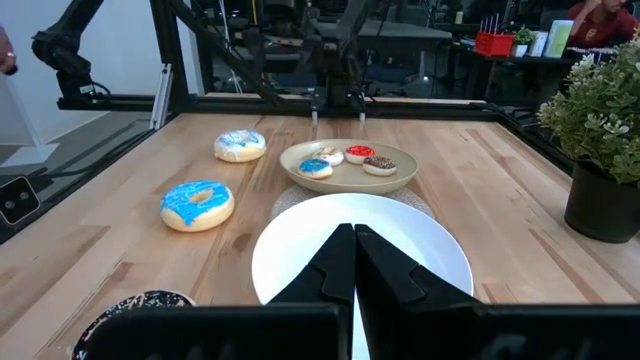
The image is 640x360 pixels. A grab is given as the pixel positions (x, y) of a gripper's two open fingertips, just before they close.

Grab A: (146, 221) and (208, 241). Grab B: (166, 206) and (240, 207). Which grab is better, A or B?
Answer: B

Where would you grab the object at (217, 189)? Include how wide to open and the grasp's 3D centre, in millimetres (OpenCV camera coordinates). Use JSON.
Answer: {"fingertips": [[158, 220], [237, 204]], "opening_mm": 90, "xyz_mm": [-150, 37, 387]}

